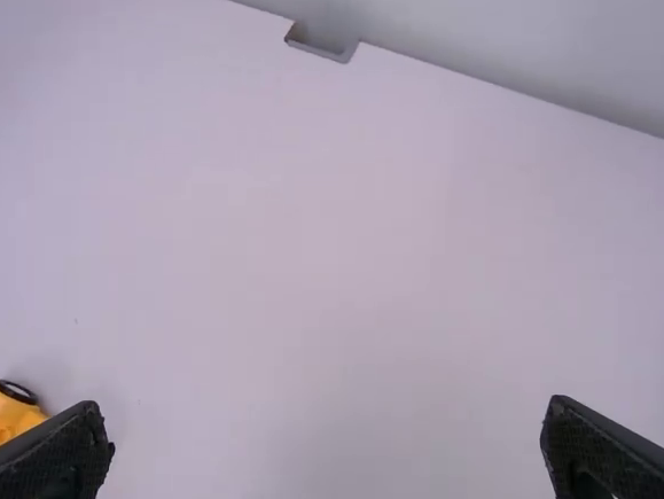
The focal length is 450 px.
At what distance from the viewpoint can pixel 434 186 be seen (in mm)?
353

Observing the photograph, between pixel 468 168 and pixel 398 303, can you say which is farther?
pixel 468 168

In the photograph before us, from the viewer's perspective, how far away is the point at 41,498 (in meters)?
0.079

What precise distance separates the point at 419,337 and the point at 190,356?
154 mm

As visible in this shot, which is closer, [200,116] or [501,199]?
[501,199]

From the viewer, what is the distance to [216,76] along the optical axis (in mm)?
396

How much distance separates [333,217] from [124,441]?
20.6 centimetres

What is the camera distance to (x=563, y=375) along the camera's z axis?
0.970 ft

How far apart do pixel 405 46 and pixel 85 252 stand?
332 mm

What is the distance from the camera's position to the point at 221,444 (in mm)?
275

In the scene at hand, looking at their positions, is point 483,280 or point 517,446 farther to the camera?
point 483,280

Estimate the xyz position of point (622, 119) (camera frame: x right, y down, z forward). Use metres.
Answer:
(0.254, -0.113, 0.399)

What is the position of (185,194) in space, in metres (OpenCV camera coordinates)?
(-0.114, -0.043, 0.347)

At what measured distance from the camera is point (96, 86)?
1.277 feet

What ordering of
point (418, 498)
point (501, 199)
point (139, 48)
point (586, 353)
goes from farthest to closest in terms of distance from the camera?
point (139, 48)
point (501, 199)
point (586, 353)
point (418, 498)

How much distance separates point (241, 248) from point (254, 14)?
0.244 m

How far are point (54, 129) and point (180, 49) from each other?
0.426ft

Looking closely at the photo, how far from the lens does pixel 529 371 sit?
0.296 metres

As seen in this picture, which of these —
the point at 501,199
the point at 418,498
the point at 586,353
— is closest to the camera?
the point at 418,498

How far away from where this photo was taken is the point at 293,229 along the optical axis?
1.101 ft

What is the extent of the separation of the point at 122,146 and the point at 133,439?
22.8 centimetres

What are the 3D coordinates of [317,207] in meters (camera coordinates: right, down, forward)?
(-0.011, -0.032, 0.343)

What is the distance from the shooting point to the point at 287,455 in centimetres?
27.3
